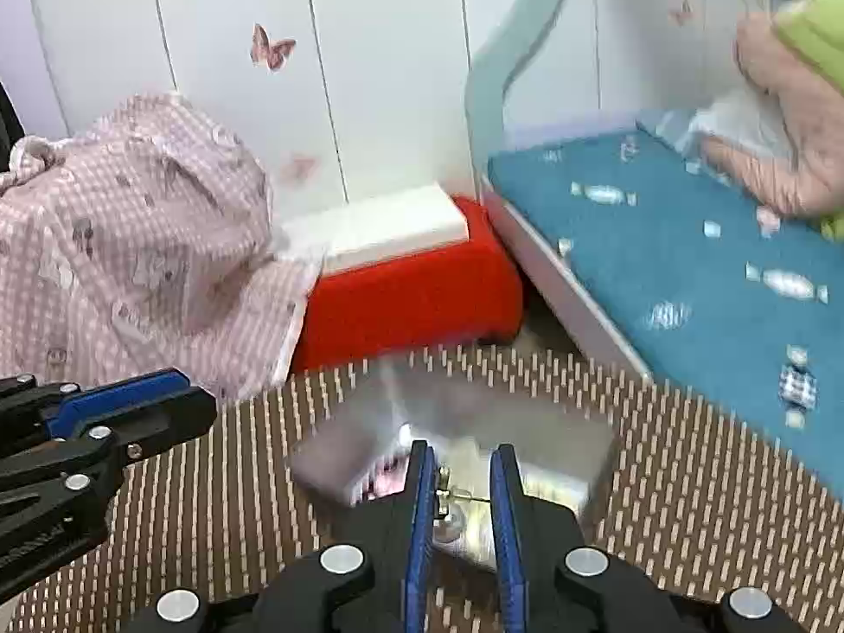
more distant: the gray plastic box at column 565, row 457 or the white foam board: the white foam board
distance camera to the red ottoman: 52.8in
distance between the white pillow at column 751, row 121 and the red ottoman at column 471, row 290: 33.5in
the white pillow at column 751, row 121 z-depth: 44.5in
